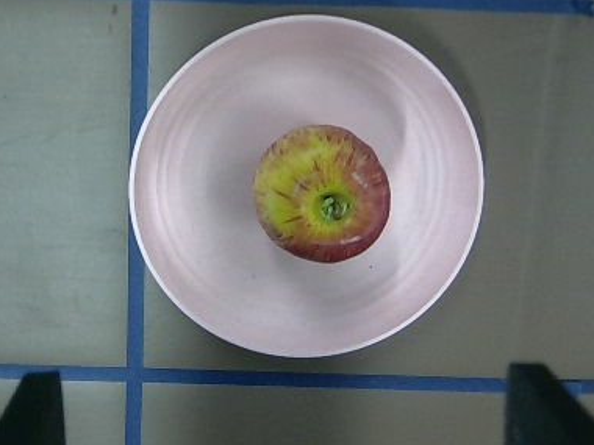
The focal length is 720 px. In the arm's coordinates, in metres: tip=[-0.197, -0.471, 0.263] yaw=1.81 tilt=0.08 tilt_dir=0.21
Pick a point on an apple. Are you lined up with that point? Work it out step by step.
Apple: at (321, 185)
Where the gripper would land: (245, 139)
Gap right in the image: about 0.036 m
Gap up in the image: about -0.009 m
Image right, in the arm's axes = (cos(yaw), sin(yaw)) = (cos(1.81), sin(1.81)) = (-0.237, 0.972)
Image up, in the arm's axes = (-sin(yaw), cos(yaw)) = (-0.972, -0.237)
Move = gap right * image right + gap up * image up = 0.036 * (-0.237, 0.972) + (-0.009) * (-0.972, -0.237) = (0.000, 0.037) m
Target = tip + move = (-0.197, -0.471) + (0.000, 0.037) = (-0.197, -0.434) m
Distance to move = sqrt(0.000^2 + 0.037^2) = 0.037 m
Lined up (within 0.02 m)? 0.037 >= 0.02, so no
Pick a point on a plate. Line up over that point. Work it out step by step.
Plate: at (279, 75)
Where the gripper would land: (245, 139)
Gap right in the image: about 0.020 m
Gap up in the image: about 0.038 m
Image right, in the arm's axes = (cos(yaw), sin(yaw)) = (cos(1.81), sin(1.81)) = (-0.237, 0.972)
Image up, in the arm's axes = (-sin(yaw), cos(yaw)) = (-0.972, -0.237)
Move = gap right * image right + gap up * image up = 0.020 * (-0.237, 0.972) + 0.038 * (-0.972, -0.237) = (-0.042, 0.010) m
Target = tip + move = (-0.197, -0.471) + (-0.042, 0.010) = (-0.239, -0.461) m
Distance to move = sqrt((-0.042)^2 + 0.010^2) = 0.043 m
Lined up before moving (within 0.02 m)? 0.043 >= 0.02, so no
